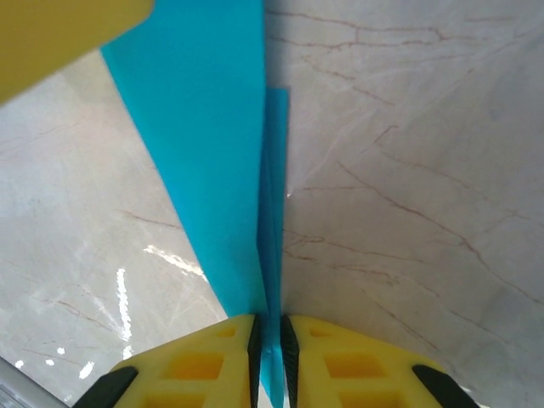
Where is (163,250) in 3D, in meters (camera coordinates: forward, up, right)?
(0.102, -0.014, -0.032)

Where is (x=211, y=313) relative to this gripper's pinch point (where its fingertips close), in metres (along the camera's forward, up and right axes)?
(0.011, 0.001, -0.019)

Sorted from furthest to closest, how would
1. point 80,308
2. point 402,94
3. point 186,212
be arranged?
point 80,308, point 186,212, point 402,94

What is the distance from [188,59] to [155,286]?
74 mm

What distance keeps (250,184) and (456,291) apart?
0.05 meters

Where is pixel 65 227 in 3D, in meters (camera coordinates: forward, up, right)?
(0.121, -0.008, -0.074)

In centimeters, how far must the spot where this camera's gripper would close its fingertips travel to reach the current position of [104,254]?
6.6

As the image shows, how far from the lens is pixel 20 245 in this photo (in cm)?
14.2

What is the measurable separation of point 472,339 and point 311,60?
0.07m

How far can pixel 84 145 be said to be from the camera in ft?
0.33

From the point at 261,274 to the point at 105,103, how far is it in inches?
2.42

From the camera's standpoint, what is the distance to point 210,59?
0.07 m

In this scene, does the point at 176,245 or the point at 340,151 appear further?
the point at 176,245

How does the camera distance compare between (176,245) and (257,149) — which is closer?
(257,149)

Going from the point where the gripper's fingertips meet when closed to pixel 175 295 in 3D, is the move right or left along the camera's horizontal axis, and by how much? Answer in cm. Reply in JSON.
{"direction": "left", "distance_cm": 3.2}

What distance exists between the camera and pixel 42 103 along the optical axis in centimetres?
10.0

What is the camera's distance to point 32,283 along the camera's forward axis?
0.15 m

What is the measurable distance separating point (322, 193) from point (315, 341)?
32mm

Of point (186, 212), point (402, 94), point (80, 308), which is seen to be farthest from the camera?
point (80, 308)

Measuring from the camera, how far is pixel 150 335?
0.409ft

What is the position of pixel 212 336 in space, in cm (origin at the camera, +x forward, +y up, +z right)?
(7.6, -3.0, -1.3)

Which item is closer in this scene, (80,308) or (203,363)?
(203,363)

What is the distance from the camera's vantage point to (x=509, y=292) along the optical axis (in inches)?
2.48

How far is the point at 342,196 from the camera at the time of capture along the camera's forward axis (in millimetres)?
70

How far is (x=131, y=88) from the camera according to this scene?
80 millimetres

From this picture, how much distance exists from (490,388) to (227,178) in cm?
7.5

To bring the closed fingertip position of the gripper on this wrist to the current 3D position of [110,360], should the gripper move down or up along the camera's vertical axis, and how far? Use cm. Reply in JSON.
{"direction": "down", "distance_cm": 3.4}
